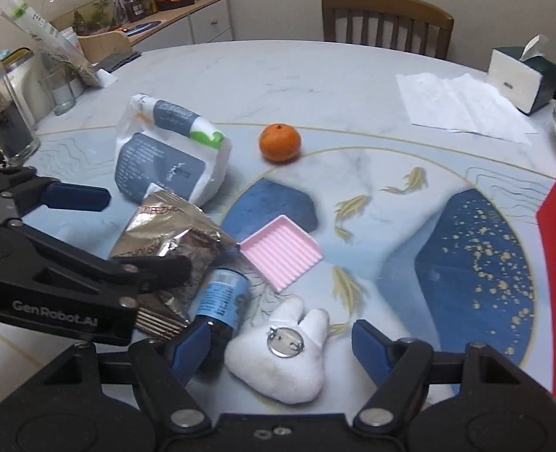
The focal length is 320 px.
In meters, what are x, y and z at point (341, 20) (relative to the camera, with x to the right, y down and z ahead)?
(0.224, -0.745, 0.969)

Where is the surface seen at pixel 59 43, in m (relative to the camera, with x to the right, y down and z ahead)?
(-0.378, -0.327, 0.391)

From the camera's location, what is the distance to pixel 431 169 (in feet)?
0.882

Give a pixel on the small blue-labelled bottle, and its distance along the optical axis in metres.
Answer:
(221, 301), 0.174 metres

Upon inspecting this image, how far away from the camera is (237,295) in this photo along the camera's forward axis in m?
0.181

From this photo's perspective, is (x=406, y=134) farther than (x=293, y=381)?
Yes

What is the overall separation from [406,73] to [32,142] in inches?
22.61

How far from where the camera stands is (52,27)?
377mm

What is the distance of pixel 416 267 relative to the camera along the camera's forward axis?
0.670 ft

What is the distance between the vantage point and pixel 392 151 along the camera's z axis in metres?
0.287

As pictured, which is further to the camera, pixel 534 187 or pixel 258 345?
pixel 534 187

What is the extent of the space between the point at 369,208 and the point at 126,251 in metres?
0.178

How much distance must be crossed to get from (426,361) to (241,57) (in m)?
0.529

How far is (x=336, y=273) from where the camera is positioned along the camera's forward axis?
0.681 feet

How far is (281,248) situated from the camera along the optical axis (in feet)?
0.721

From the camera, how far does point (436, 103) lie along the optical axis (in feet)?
1.134

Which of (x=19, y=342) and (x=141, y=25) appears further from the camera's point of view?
(x=141, y=25)

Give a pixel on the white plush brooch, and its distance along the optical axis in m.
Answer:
(279, 361), 0.145 m

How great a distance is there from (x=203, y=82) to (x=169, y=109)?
0.731 feet
